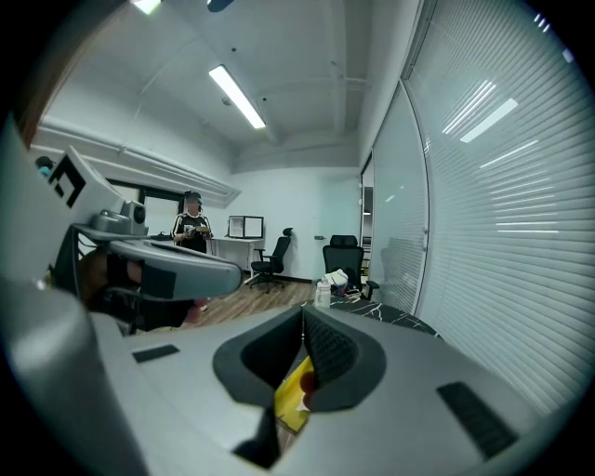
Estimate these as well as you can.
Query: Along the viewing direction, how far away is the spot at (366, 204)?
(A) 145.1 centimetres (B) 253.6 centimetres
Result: (B)
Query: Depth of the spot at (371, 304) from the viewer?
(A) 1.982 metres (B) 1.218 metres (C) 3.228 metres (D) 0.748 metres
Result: (D)
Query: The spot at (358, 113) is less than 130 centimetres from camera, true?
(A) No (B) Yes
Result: (A)
